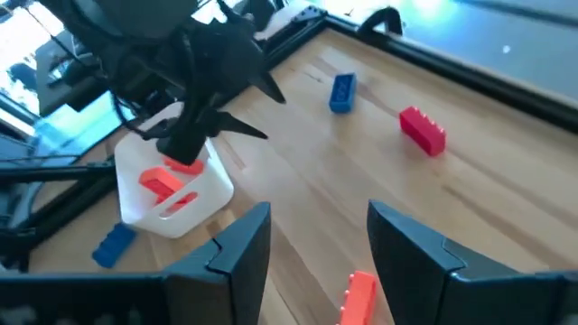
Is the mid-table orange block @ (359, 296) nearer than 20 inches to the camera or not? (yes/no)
Yes
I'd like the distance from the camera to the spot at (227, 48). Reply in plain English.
I'd say 10.3 inches.
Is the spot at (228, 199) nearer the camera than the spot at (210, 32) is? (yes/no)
No
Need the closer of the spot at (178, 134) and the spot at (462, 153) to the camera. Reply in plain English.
That's the spot at (178, 134).
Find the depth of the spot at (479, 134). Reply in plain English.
Its depth is about 14.6 inches.
